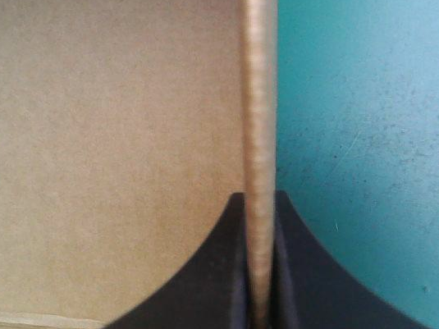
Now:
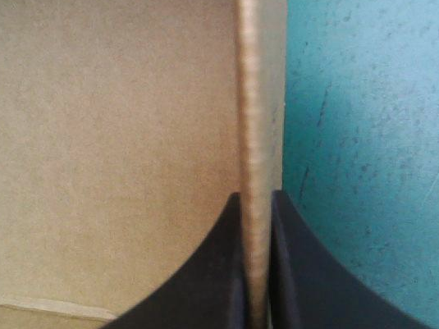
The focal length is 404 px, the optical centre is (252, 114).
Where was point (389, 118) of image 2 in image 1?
[300, 135]
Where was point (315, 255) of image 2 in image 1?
on the gripper
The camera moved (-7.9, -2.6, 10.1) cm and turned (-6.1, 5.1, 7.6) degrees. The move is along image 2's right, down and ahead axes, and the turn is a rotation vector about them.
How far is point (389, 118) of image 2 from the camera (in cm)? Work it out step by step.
Match in image 1: (300, 135)
Lens distortion: small
Without the rotation = (300, 135) rotated by (6.1, -5.1, -7.6) degrees = (263, 88)
Disparity in x = 263 − 389 = -126 px
Pixels from centre = 263 − 252 = 11 px
Depth = (focal length × move right − pixels from centre × move ahead) ÷ disparity = (404 × (-7.9) − 11 × 10.1) ÷ (-126) = (-3191.6 − 111.1) ÷ (-126) = -3302.7 ÷ (-126) = 26.2 cm
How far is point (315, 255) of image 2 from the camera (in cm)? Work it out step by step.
Match in image 1: it moves with the camera, so can't triangulate
Depth ≈ 8.4 cm
